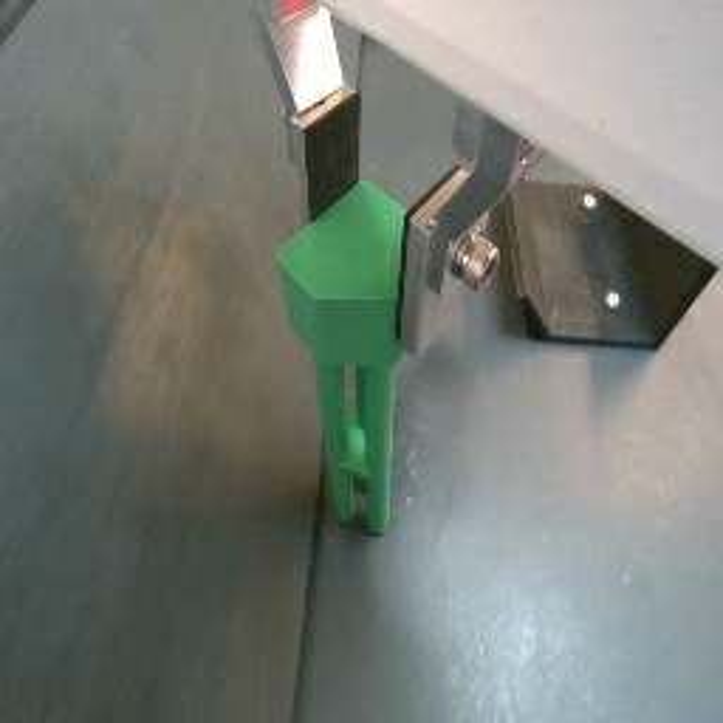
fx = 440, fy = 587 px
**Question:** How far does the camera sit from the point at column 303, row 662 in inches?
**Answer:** It's about 8.7 inches away.

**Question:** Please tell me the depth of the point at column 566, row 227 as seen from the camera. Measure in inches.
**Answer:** Looks like 13.4 inches.

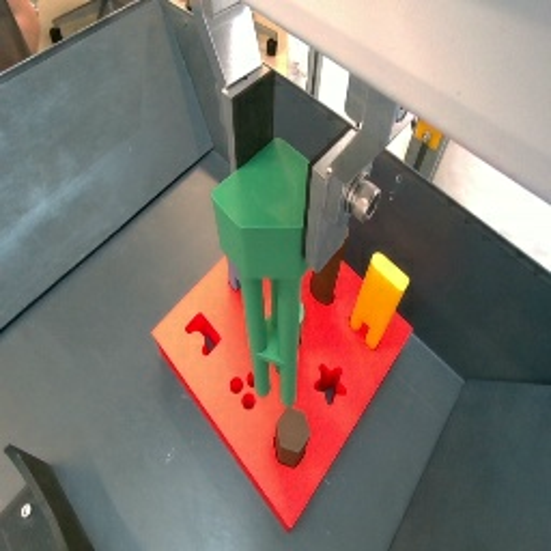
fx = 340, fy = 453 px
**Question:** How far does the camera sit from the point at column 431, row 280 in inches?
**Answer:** It's about 16.6 inches away.

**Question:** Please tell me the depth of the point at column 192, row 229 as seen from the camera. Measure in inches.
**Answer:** Looks like 21.3 inches.

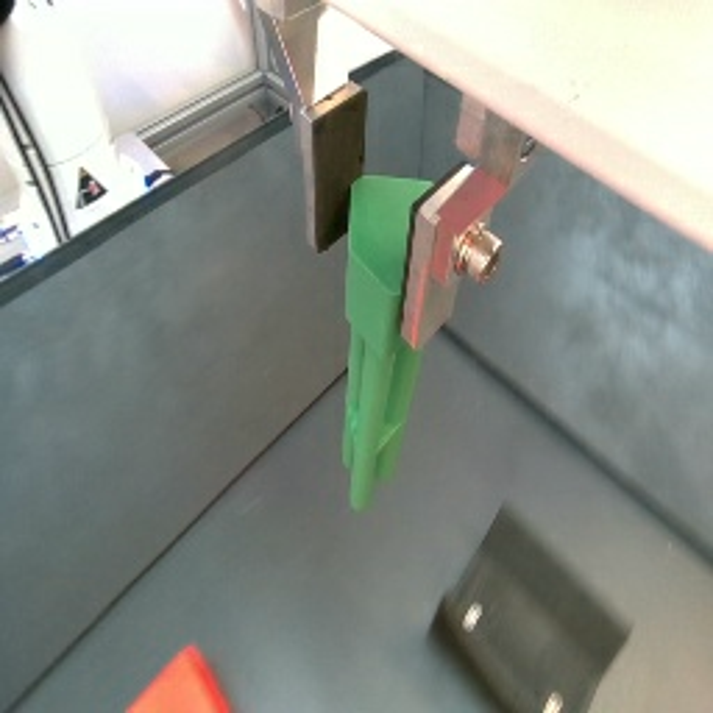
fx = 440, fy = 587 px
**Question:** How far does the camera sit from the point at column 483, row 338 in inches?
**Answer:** It's about 20.3 inches away.

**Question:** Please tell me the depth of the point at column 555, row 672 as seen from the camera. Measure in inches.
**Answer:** Looks like 14.0 inches.

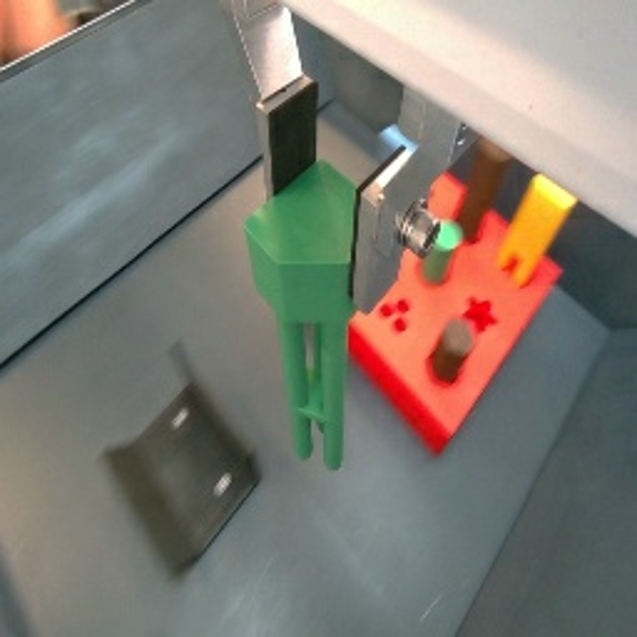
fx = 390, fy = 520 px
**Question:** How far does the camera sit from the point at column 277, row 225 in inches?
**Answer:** It's about 5.6 inches away.

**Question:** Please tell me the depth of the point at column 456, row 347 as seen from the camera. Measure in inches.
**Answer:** Looks like 14.4 inches.

